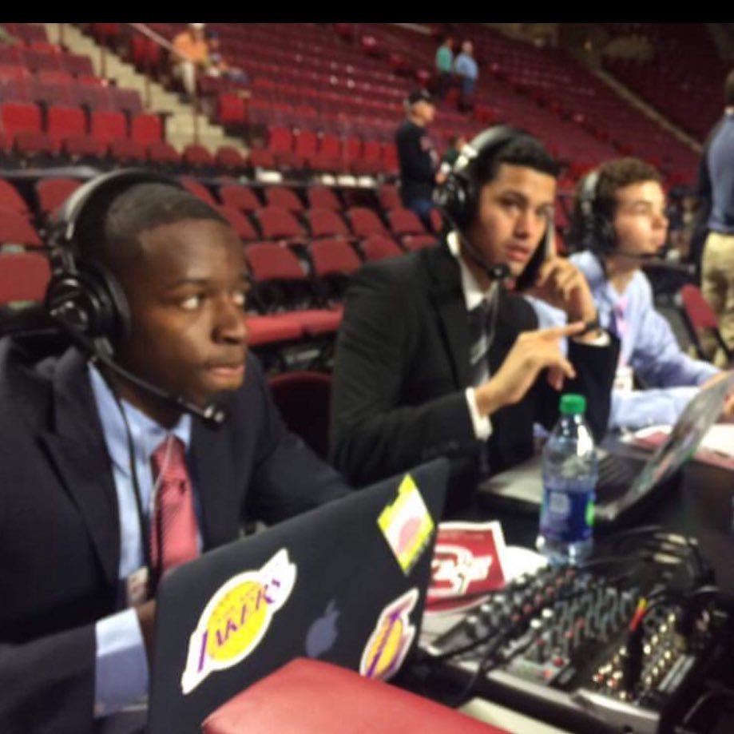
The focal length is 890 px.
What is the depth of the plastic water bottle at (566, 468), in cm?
120.1
